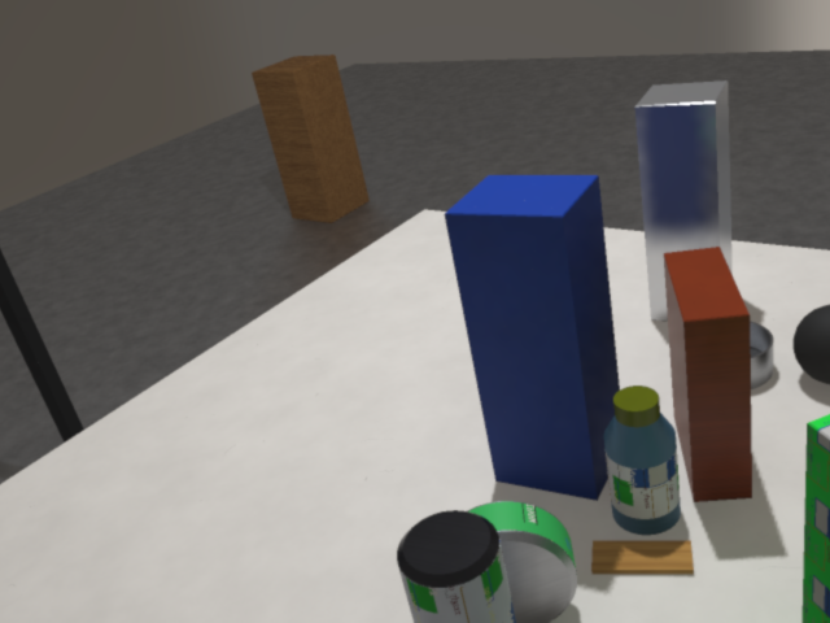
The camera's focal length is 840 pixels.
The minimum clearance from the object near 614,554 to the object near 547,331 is 1.8 inches.
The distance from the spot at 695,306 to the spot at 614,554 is 6.9 inches.
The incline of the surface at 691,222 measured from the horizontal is 90 deg.
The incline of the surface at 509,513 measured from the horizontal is 10 deg.
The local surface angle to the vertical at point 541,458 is 0 deg.
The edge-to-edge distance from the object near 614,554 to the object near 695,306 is 1.7 inches.
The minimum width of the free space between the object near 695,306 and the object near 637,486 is 0.4 inches.
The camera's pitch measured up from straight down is 63 deg.
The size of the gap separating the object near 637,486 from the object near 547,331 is 0.5 inches.
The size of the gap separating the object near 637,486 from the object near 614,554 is 0.4 inches.
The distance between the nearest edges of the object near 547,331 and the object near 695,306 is 1.7 inches.
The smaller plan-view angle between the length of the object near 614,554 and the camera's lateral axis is 12 deg.
